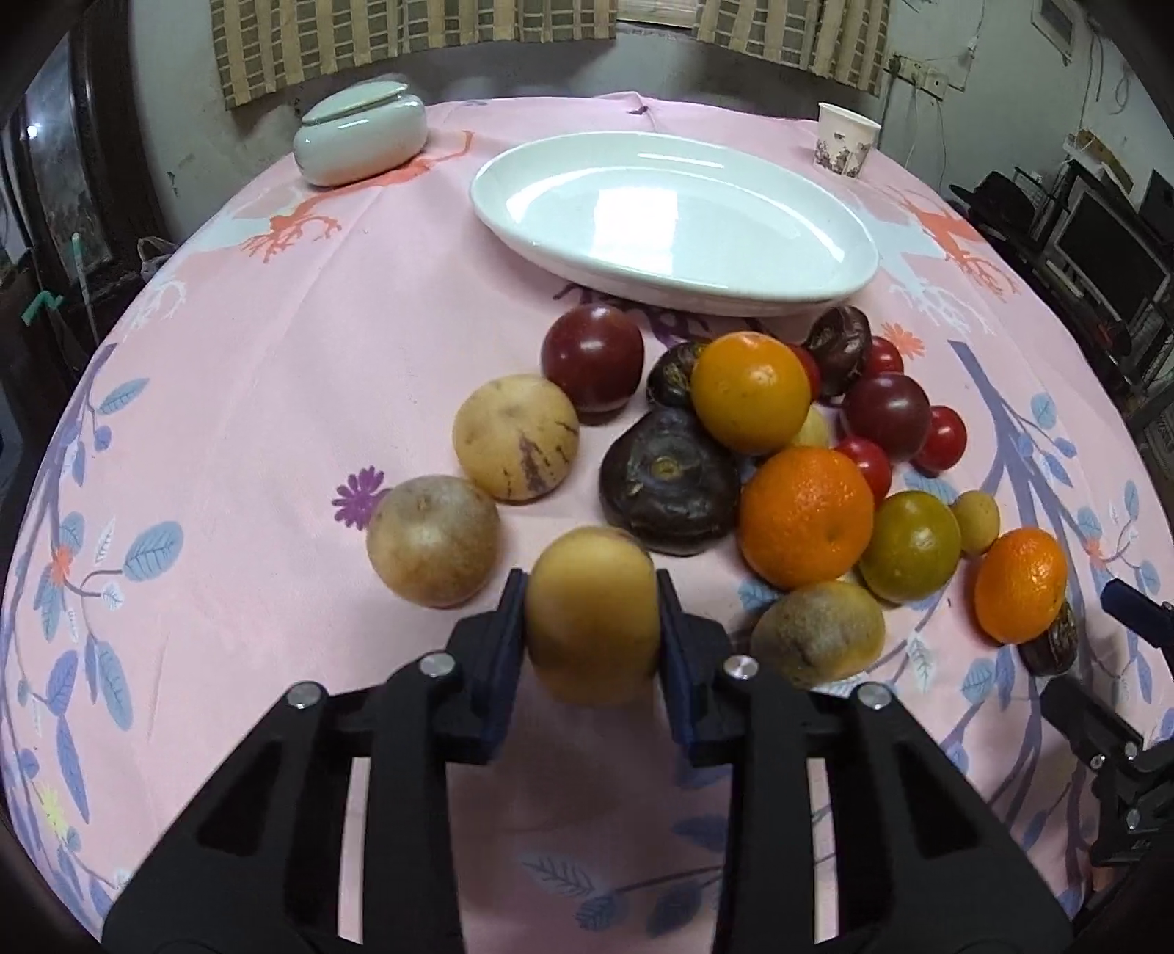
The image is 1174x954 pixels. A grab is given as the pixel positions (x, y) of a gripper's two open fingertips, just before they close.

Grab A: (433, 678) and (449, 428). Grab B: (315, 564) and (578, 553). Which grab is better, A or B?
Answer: B

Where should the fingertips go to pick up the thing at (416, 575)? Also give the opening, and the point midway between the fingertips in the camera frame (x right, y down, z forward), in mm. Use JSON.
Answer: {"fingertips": [[354, 503], [544, 601]], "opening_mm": 73, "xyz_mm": [-46, 26, 132]}

